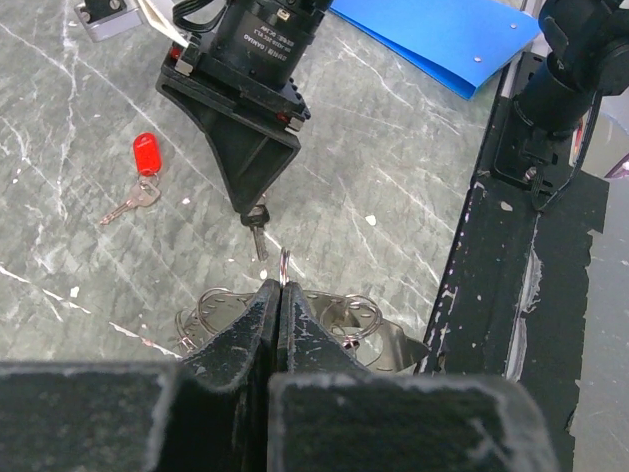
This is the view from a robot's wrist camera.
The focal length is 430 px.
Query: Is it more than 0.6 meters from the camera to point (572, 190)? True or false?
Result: false
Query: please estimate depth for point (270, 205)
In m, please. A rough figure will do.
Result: 0.37 meters
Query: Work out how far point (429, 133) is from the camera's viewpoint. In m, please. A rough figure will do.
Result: 0.44 meters
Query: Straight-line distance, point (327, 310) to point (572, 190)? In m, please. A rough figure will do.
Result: 0.27 meters
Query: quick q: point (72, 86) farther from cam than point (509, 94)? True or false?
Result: false
